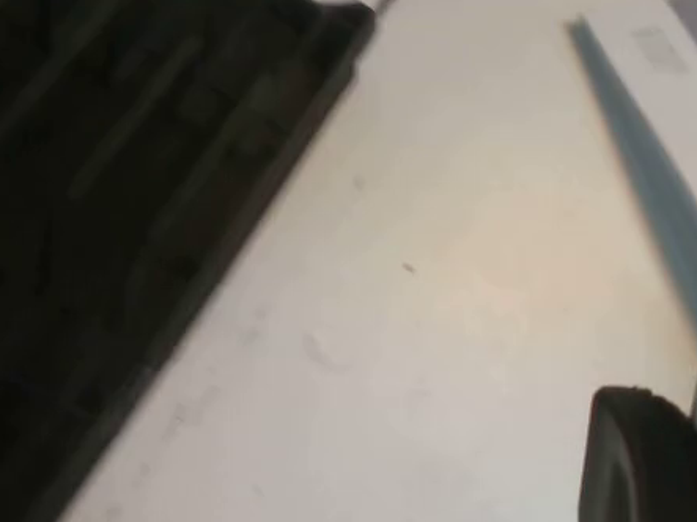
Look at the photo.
The distance from the camera to the spot at pixel (425, 46) comes out to 494 mm.
Out of the spot at pixel (450, 145) and the spot at pixel (310, 434), closest to the camera is the spot at pixel (310, 434).
The 3D distance between the spot at pixel (332, 252) and the spot at pixel (425, 46) comes to 132 mm.
The actual distance between the spot at pixel (485, 241) and the spot at pixel (310, 434) is close to 126 mm.
As the crow flies, the spot at pixel (359, 158) to the spot at pixel (450, 145) is 47 mm.
The distance from the camera to the spot at pixel (332, 252) is 432 mm.
